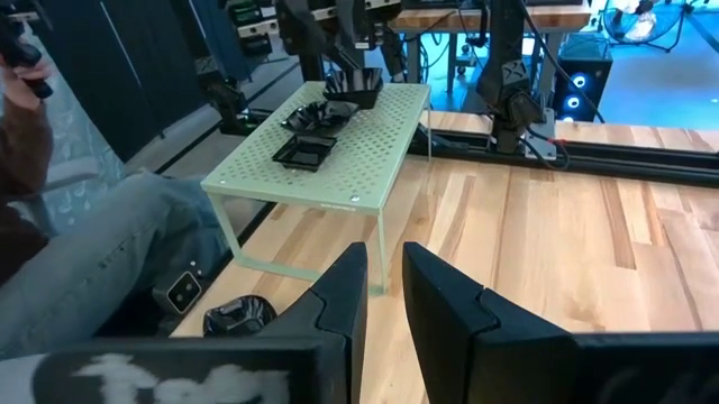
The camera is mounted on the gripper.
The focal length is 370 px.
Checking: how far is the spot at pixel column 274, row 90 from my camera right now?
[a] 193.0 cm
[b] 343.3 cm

b

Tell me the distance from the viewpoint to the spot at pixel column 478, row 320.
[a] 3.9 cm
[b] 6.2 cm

b

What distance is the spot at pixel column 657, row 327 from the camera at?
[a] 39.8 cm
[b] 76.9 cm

a

